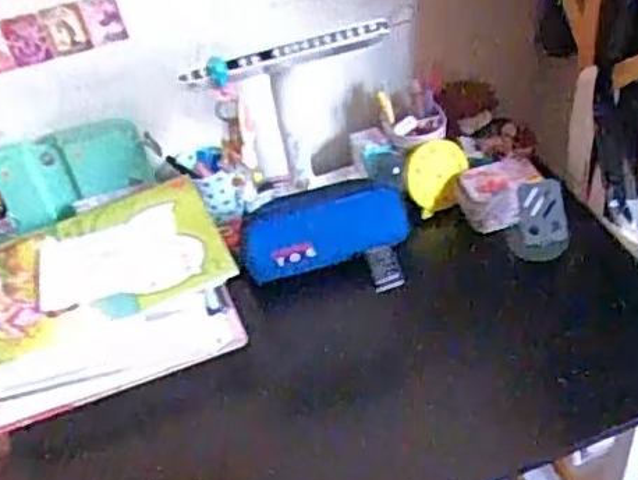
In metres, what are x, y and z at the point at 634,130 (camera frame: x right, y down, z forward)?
(0.452, -0.158, 1.096)

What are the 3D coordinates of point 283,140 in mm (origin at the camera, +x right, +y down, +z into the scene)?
(-47, -137, 1117)

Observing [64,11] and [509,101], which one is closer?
[64,11]

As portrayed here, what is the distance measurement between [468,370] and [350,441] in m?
0.191

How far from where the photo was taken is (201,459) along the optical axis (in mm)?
1066

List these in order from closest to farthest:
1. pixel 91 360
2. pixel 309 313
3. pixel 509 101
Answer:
pixel 91 360 < pixel 309 313 < pixel 509 101

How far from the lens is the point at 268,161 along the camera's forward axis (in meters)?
1.155

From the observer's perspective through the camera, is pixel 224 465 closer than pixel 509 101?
Yes

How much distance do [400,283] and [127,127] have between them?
0.404 m

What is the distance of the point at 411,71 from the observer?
1.164 m

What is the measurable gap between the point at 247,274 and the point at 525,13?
1.821 ft

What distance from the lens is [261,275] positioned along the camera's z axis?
3.380 feet

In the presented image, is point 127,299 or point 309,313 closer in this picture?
point 127,299

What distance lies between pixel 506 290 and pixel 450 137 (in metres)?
0.260

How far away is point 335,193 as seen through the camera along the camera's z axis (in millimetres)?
1108

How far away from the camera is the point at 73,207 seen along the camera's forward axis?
106.5cm

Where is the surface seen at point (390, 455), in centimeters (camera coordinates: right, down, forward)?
(10.0, 30.2, 107.9)

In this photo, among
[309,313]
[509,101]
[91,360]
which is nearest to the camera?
[91,360]

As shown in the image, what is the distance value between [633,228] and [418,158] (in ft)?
1.058

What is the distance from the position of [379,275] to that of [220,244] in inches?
8.90

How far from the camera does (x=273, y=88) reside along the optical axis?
1.031 m

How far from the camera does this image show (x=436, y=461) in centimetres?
110.3

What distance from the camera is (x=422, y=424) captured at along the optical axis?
3.537 feet
